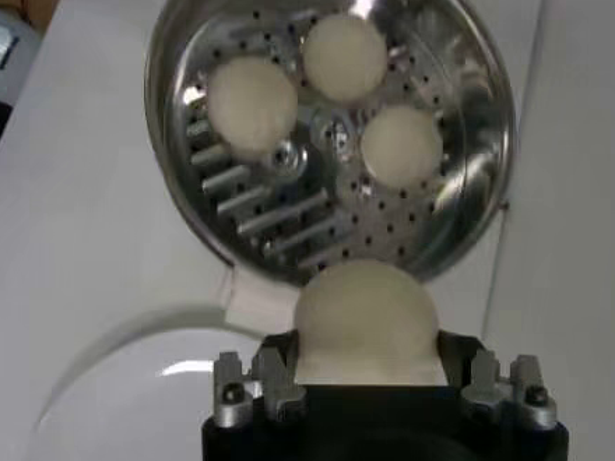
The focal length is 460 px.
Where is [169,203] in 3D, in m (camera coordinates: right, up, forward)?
(-0.151, 0.030, 0.524)

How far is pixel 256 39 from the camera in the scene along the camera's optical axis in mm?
420

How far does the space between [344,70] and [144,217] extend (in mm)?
272

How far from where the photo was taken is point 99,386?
18.62 inches

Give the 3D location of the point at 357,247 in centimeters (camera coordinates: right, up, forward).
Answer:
(4.6, -1.6, 41.3)

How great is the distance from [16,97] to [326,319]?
3.388 feet

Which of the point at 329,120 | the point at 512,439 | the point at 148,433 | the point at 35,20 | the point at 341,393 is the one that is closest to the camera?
the point at 512,439

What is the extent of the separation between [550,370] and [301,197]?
1.368ft

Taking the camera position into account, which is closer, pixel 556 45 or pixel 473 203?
pixel 473 203

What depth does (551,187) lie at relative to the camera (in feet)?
1.971

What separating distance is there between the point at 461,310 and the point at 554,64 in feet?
1.251

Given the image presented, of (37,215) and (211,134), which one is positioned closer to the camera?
(211,134)

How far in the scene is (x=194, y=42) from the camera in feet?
1.294

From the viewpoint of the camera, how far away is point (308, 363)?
8.54 inches

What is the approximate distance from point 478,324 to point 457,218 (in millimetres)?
254

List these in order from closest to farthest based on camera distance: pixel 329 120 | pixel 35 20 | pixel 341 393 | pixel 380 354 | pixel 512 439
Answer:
pixel 512 439 < pixel 341 393 < pixel 380 354 < pixel 329 120 < pixel 35 20

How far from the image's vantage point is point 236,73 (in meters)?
0.373

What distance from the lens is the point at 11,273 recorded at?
489 mm

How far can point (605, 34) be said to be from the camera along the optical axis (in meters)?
0.631

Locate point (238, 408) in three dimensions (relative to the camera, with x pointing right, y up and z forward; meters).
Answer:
(-0.021, -0.056, 0.145)

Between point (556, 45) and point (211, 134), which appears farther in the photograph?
point (556, 45)

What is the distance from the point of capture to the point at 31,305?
1.601 ft

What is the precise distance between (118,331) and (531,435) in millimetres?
452
